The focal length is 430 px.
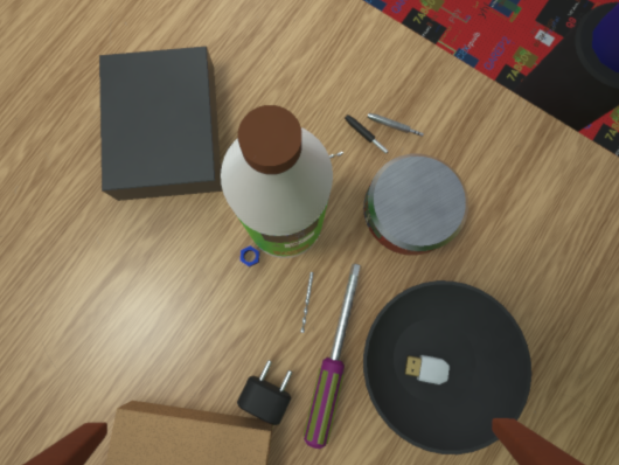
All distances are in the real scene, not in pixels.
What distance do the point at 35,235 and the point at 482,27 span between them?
4.350 ft

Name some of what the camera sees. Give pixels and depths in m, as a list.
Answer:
- plug [265,397]: 0.343 m
- screwdriver [331,374]: 0.352 m
- bowl [470,355]: 0.372 m
- bottle [276,191]: 0.228 m
- nut [247,250]: 0.381 m

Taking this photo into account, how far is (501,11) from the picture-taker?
51.37 inches

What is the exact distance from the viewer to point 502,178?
40.6cm

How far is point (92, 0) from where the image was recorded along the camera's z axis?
0.431 metres

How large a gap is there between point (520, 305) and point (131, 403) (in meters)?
0.343

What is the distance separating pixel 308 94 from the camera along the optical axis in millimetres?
417

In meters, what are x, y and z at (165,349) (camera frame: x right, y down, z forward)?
(-0.126, 0.102, 0.372)

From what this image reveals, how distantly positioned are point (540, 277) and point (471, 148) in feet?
0.432

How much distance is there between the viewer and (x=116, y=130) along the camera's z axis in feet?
1.216

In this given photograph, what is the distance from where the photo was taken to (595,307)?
386 millimetres

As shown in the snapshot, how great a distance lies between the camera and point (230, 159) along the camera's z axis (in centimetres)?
24.6

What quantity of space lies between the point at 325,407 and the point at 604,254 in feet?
0.932

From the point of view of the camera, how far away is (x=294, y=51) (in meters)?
0.425

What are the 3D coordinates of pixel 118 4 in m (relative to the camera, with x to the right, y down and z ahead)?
(-0.190, -0.227, 0.431)
